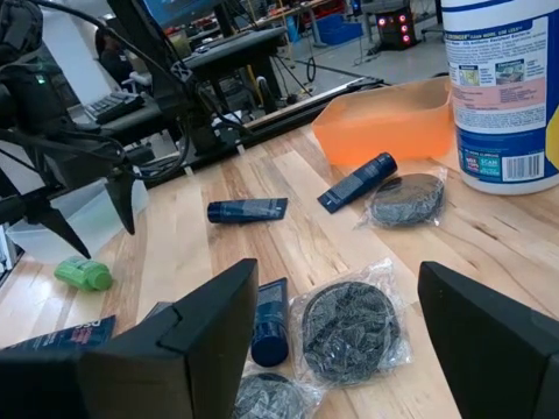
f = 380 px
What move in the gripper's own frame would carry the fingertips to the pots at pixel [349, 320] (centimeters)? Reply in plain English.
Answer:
Estimate: 2.5 cm to the right, 12.7 cm down and 15.0 cm forward.
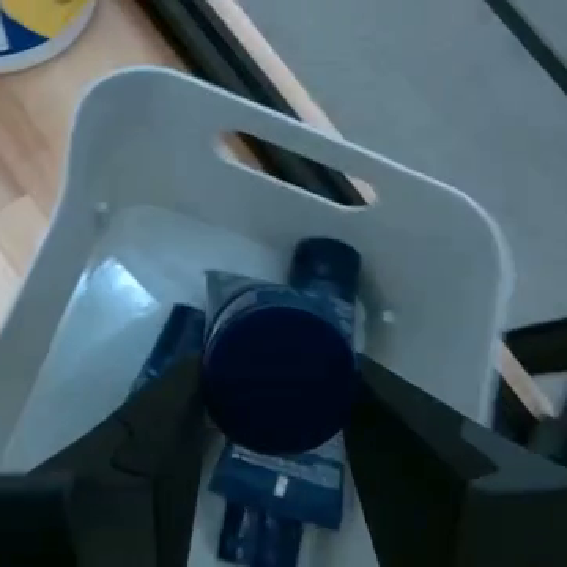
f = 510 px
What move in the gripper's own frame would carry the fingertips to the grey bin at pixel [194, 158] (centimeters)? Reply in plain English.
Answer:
Estimate: 2.2 cm to the left, 3.4 cm up and 9.2 cm forward.
